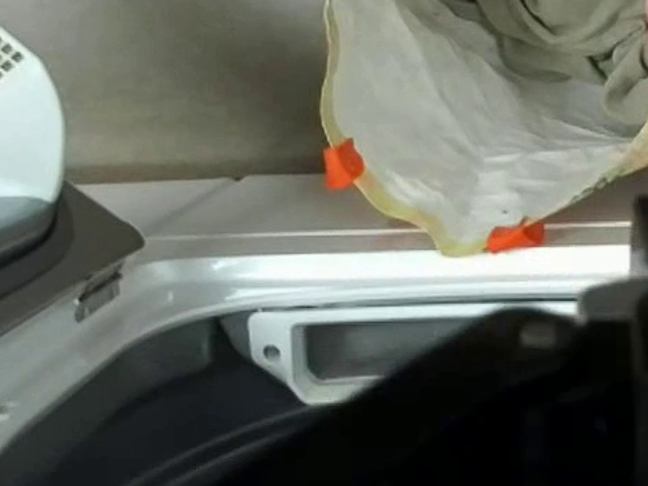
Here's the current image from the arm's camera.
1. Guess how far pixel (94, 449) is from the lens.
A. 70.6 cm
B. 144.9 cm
A
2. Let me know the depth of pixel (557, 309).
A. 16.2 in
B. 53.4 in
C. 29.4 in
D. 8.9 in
C
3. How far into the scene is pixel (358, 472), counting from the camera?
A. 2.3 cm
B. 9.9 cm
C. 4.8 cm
B
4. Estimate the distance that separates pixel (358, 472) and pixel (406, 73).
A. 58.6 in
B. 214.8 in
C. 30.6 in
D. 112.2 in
C
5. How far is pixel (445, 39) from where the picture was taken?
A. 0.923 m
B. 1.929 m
A
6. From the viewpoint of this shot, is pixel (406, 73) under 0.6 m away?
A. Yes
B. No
B
